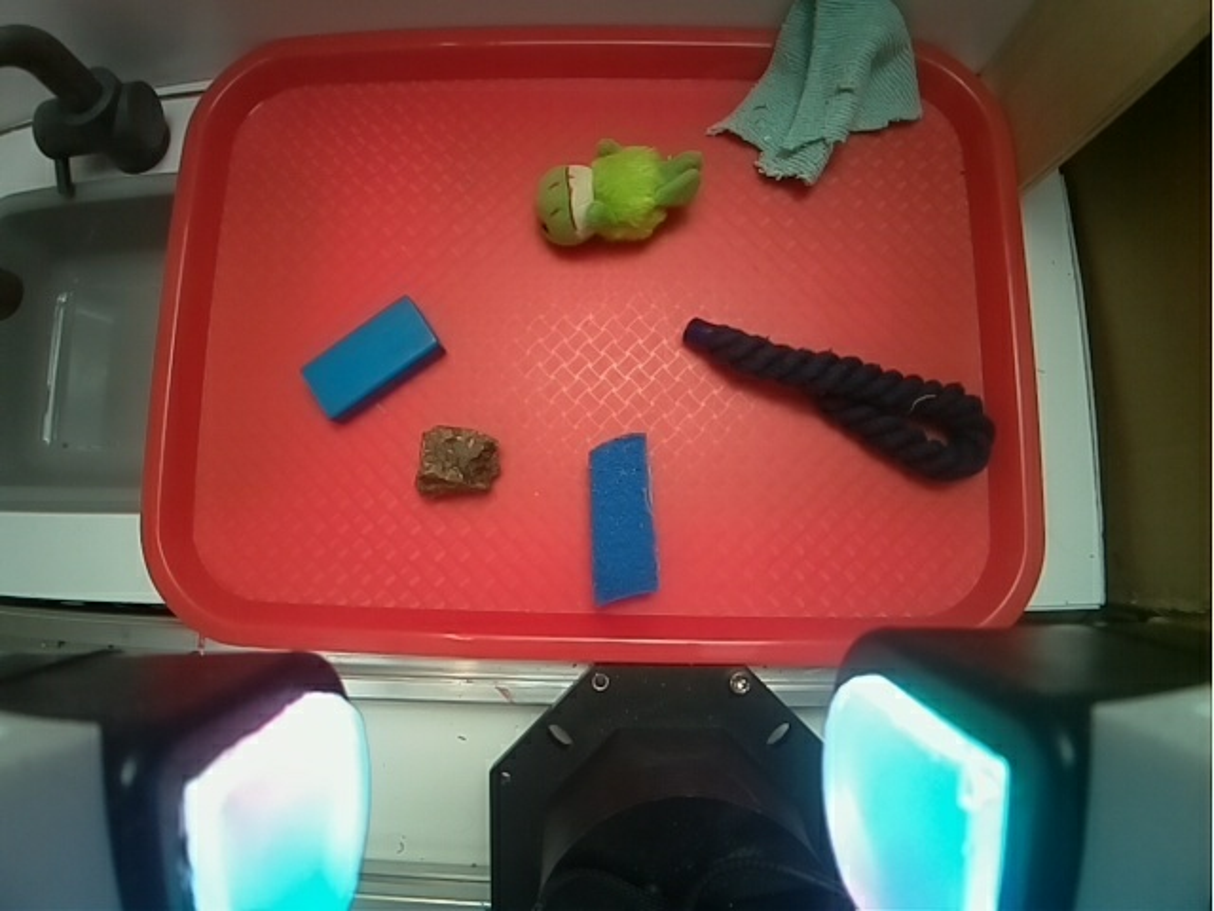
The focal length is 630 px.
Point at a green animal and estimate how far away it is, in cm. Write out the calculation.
Pixel: (617, 198)
Edges: (538, 196), (699, 183)
Span in pixels = sqrt((699 - 538)**2 + (196 - 183)**2) = 162 px
Real span ~ 7.8 cm
Depth = focal length * real span / span in pixels = 630 * 7.8 / 162 = 30.3 cm
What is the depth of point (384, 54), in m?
0.322
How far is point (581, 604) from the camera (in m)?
0.306
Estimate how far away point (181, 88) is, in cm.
33.7
